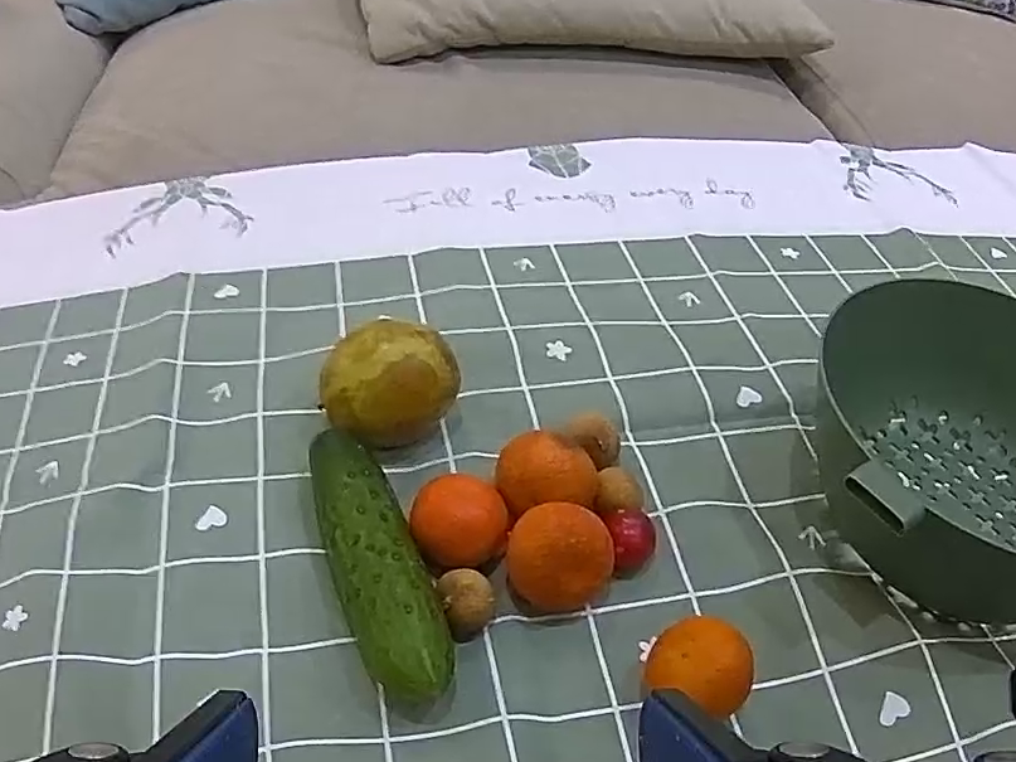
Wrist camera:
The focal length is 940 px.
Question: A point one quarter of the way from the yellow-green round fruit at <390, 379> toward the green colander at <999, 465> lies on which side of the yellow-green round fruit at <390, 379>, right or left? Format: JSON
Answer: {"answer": "right"}

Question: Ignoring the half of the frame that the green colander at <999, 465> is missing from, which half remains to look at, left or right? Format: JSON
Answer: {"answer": "right"}

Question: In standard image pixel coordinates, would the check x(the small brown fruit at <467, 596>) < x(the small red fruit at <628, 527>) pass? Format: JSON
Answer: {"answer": "yes"}

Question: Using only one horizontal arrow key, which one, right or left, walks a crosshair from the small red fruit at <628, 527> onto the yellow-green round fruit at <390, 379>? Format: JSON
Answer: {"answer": "left"}

